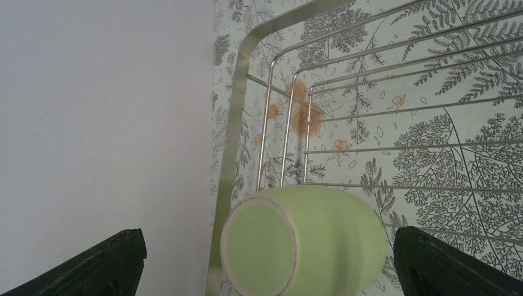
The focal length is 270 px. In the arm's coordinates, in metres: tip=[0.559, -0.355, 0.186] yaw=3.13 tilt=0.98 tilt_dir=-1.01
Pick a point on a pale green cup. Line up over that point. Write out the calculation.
Pale green cup: at (304, 245)
Where the gripper would land: (399, 240)
Offset right in the picture ≈ -0.011 m
Offset up in the picture ≈ -0.001 m
Picture right, in the arm's axes = (cos(yaw), sin(yaw)) = (cos(3.13), sin(3.13)) = (-1.000, 0.012)
Picture up, in the arm's axes = (-sin(yaw), cos(yaw)) = (-0.012, -1.000)
Move = offset right × picture right + offset up × picture up = -0.011 × (-1.000, 0.012) + (-0.001) × (-0.012, -1.000) = (0.011, 0.001) m
New position = tip + move = (0.559, -0.355) + (0.011, 0.001) = (0.570, -0.354) m
Length of the move = √(0.011² + 0.001²) = 0.011 m
Already lined up (within 0.02 m)? 0.011 < 0.02, so yes
